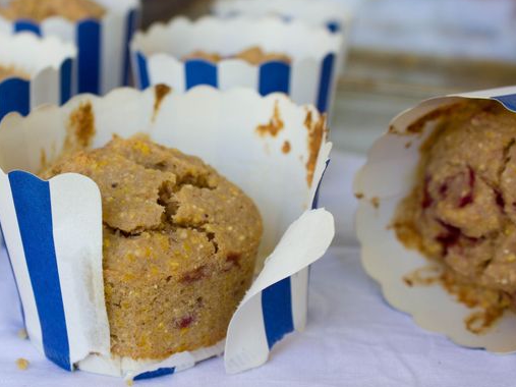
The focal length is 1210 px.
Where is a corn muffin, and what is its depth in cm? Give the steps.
Pixel: (168, 244)
Edges: (137, 136), (196, 348)
Size in pixels = √((196 − 137)² + (348 − 136)²) = 220 px
True size ≈ 4.8 cm
Depth = focal length × true size ÷ size in pixels = 1210 × 4.8 ÷ 220 = 26.4 cm
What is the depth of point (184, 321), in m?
0.264
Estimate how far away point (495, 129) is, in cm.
27.9
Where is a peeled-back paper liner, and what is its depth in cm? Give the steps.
Pixel: (73, 214)
Edges: (6, 241), (318, 186)
Size in pixels = √((318 − 6)² + (241 − 186)²) = 317 px
True size ≈ 7.0 cm
Depth = focal length × true size ÷ size in pixels = 1210 × 7.0 ÷ 317 = 26.7 cm
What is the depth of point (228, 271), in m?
0.266
